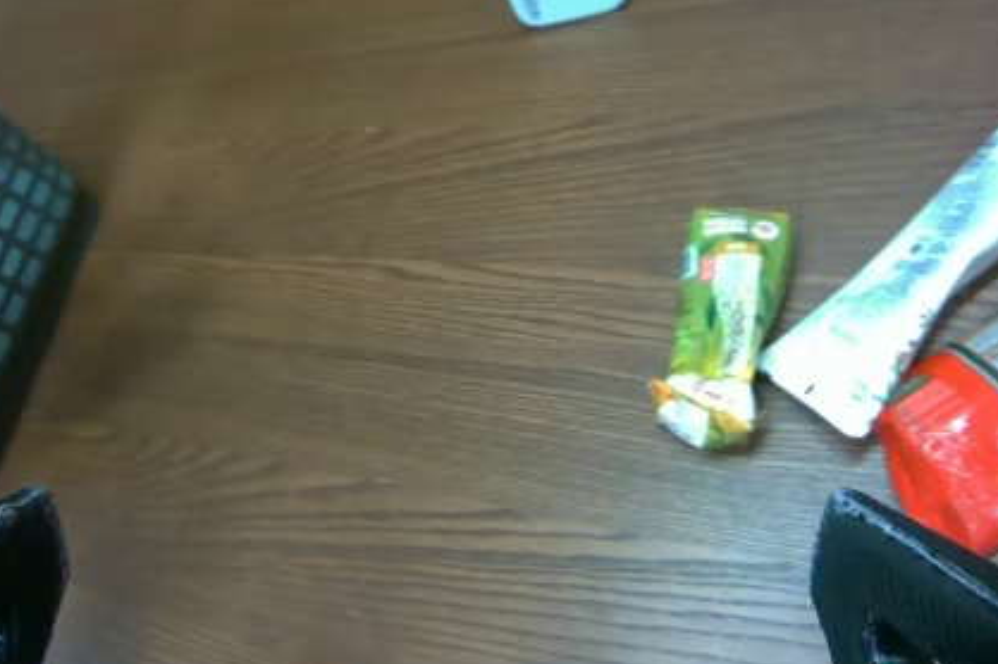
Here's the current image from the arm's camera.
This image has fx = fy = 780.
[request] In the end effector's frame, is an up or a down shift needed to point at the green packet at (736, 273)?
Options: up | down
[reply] down
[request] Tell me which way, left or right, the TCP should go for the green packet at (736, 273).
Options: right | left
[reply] right
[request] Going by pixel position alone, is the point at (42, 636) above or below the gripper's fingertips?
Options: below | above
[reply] below
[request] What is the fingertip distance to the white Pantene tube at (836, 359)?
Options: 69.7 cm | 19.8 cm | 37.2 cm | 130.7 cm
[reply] 37.2 cm
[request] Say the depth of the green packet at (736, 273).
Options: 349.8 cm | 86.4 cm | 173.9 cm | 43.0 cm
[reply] 43.0 cm
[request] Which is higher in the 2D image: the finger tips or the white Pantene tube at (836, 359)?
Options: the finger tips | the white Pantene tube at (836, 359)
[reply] the white Pantene tube at (836, 359)
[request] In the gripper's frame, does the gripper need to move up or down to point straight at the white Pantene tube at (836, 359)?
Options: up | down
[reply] down
